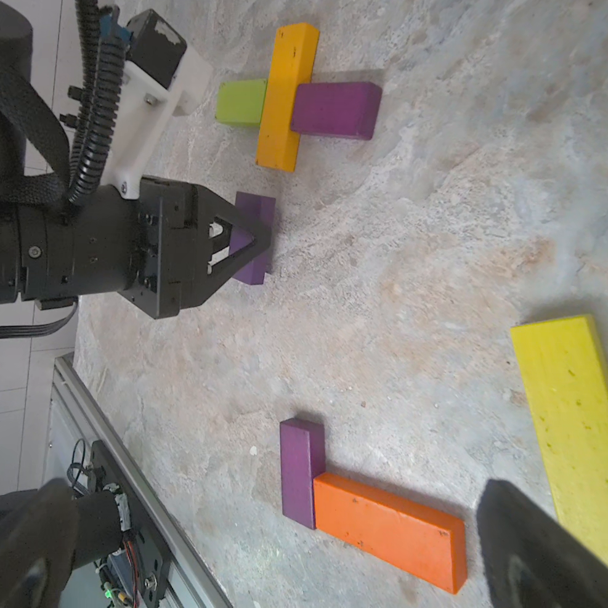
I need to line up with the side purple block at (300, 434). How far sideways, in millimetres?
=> 15mm to the right
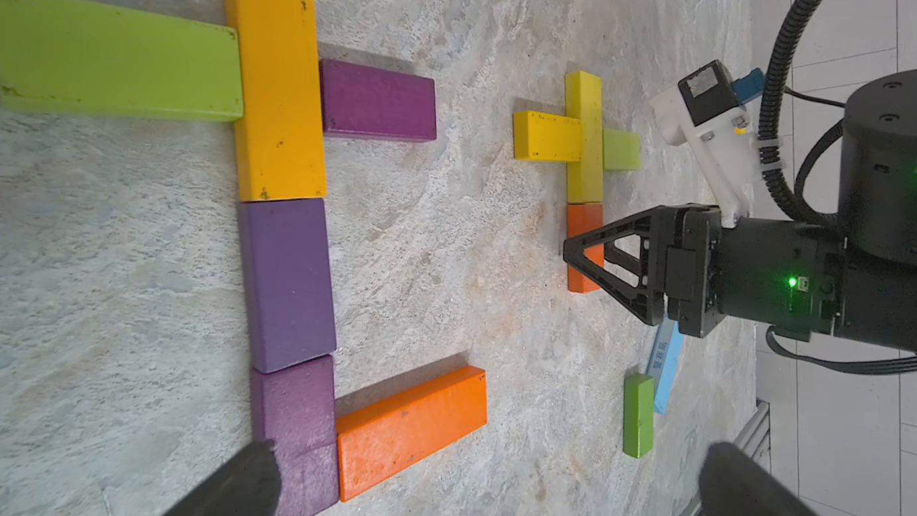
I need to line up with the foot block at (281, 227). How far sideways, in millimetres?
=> 79mm to the left
